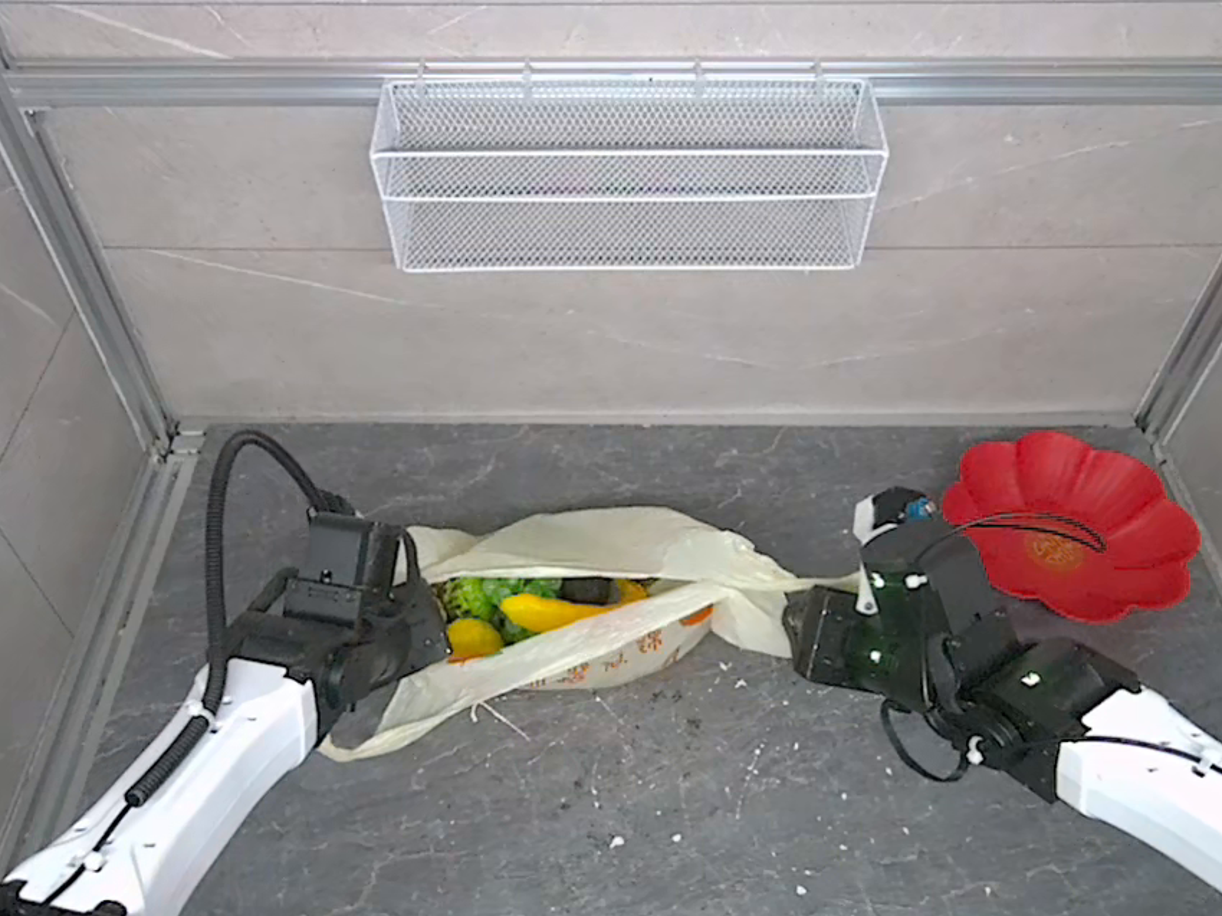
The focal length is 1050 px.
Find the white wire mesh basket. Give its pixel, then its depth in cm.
(460, 190), 95.5 cm
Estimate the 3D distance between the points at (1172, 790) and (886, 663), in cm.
19.9
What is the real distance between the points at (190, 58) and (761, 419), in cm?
69.9
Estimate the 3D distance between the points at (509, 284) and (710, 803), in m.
0.578
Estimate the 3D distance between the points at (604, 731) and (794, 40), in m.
0.645
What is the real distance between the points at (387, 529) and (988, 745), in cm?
39.4
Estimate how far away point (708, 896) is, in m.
0.882
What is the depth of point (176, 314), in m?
1.150
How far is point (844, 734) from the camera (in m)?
0.980
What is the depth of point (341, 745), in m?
0.803
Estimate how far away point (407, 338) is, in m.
1.170
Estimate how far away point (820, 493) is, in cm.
116.5
